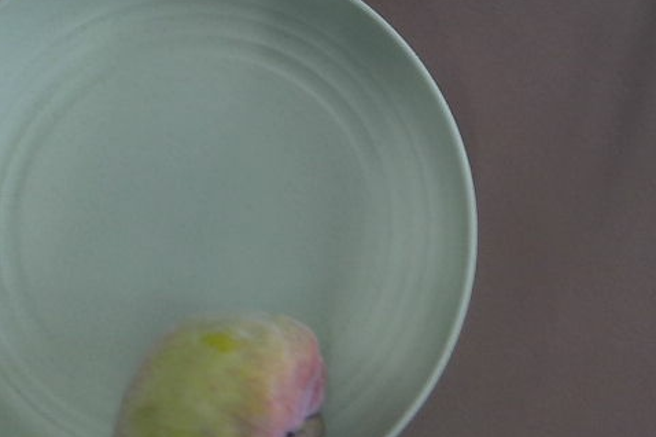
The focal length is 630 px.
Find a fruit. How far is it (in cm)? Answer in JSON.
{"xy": [221, 404], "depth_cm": 19.9}
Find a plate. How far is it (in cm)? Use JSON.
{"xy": [196, 132], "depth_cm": 26.7}
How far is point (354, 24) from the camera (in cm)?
25.5
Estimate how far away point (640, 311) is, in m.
0.274
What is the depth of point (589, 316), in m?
0.273
